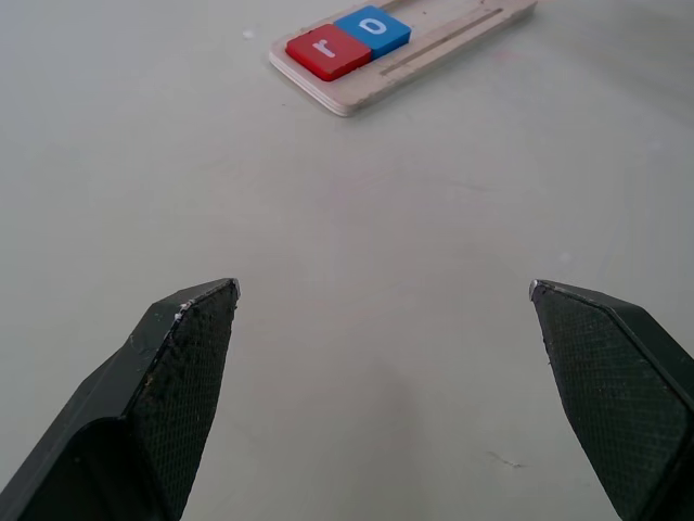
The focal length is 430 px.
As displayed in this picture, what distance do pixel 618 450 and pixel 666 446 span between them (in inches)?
0.47

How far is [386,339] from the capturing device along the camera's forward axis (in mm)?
138

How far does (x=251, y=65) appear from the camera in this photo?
0.209 meters

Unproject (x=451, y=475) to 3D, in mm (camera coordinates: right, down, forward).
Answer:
(28, 57, 113)

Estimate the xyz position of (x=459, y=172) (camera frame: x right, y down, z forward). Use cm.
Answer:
(4.8, -3.8, 18.3)

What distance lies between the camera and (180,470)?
0.068m

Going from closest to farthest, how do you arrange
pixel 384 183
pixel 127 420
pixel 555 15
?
pixel 127 420, pixel 384 183, pixel 555 15

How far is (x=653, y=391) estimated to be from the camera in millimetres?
62

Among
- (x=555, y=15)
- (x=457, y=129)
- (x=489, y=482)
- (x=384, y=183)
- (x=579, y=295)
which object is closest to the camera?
(x=579, y=295)

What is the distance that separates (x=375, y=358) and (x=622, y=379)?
0.074 m

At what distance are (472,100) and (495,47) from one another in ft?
0.167

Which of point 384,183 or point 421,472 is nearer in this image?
point 421,472

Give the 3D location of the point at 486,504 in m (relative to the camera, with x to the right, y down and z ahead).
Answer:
(0.035, 0.061, 0.107)

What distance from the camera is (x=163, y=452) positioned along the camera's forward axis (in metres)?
0.063

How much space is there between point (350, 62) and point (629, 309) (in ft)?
0.586

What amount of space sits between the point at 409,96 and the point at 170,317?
0.174 m

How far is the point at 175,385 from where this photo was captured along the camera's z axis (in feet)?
0.220

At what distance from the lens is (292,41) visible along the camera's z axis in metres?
0.211

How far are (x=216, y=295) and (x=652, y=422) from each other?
0.078 metres

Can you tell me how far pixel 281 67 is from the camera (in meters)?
0.210

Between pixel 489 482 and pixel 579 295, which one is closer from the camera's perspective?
pixel 579 295

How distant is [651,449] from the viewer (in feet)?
0.203

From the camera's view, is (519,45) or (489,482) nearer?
(489,482)
